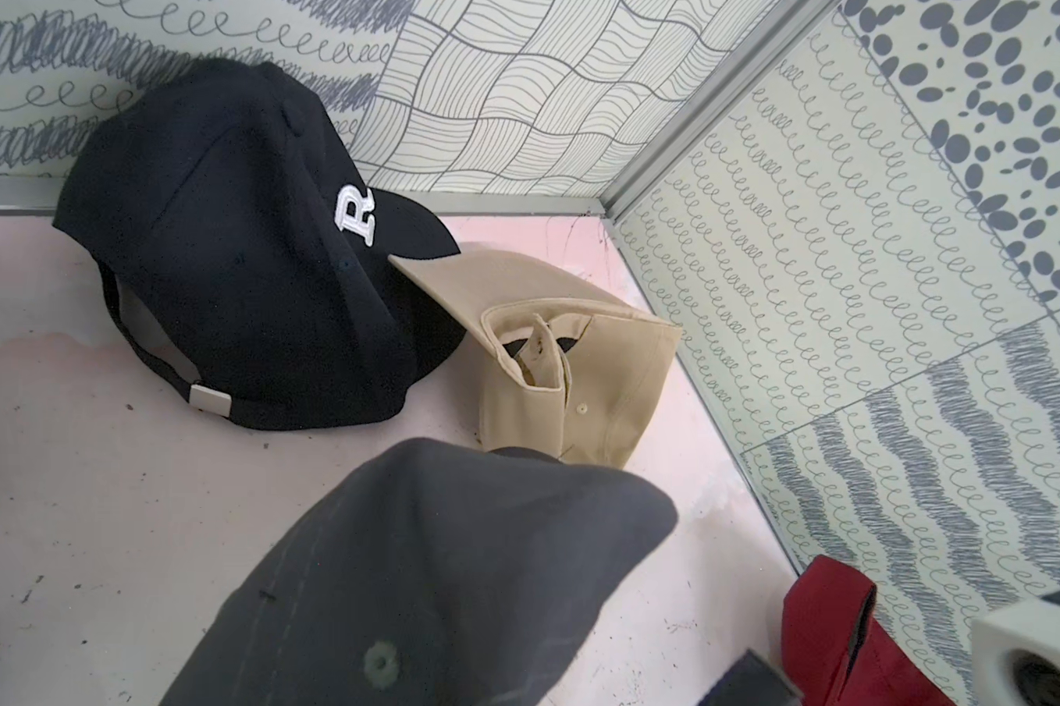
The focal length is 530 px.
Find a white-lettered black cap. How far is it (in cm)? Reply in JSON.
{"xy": [234, 249], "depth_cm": 25.4}
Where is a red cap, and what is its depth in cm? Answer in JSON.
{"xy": [884, 686], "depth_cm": 47.9}
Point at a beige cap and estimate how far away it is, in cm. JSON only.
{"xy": [591, 378], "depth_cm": 40.8}
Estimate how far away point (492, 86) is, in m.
0.416
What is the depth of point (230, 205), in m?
0.242
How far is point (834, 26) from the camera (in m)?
0.503
